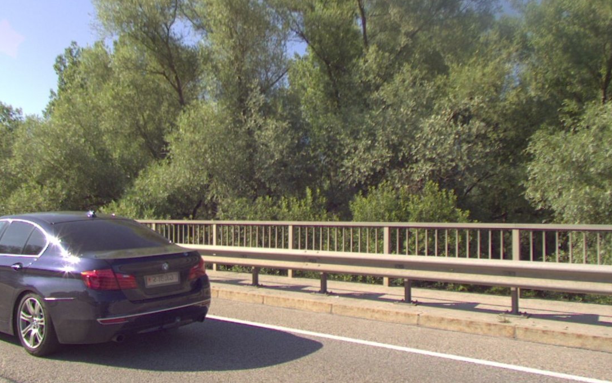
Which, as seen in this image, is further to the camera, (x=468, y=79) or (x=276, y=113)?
(x=468, y=79)

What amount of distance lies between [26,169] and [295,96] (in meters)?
11.2

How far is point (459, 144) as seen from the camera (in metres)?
18.4

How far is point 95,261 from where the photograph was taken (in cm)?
506

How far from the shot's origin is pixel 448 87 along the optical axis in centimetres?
2408

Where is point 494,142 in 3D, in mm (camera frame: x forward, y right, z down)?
(22107, 6934, -1793)

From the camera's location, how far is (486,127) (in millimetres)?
22665

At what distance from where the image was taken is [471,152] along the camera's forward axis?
1836cm

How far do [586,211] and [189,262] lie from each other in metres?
11.5

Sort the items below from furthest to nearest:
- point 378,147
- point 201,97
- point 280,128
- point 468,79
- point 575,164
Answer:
point 201,97, point 468,79, point 280,128, point 378,147, point 575,164

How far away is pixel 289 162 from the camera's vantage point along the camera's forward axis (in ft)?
67.4

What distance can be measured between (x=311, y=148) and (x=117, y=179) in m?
8.08

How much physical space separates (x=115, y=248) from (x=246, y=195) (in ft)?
57.7

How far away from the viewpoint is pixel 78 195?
71.1ft

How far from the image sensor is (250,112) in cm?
2181

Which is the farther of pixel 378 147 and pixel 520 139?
pixel 520 139

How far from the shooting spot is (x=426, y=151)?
19611 mm

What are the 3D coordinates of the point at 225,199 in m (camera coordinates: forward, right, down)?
(20.21, -2.96, 0.29)

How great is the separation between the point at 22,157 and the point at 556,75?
23013 millimetres

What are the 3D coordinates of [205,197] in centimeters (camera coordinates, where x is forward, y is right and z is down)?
(2355, -431, 25)

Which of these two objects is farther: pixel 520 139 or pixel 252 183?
pixel 520 139

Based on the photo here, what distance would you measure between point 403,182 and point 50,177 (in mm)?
15339

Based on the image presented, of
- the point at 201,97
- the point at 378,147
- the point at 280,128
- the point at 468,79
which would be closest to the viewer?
the point at 378,147
